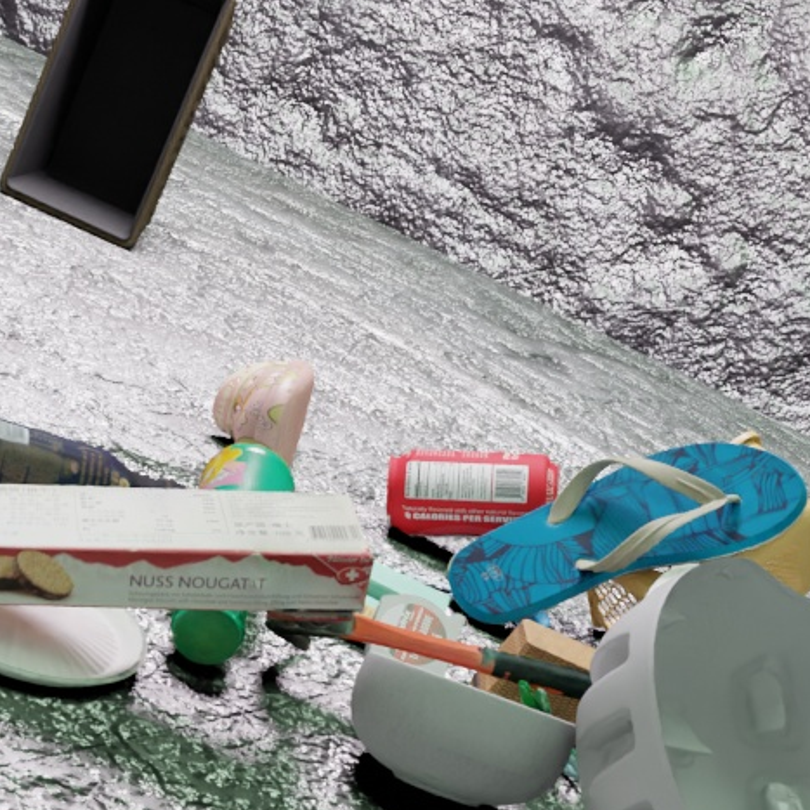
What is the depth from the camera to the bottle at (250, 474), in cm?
104.4
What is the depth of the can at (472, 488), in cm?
135.9
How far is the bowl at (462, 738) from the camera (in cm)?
93.0
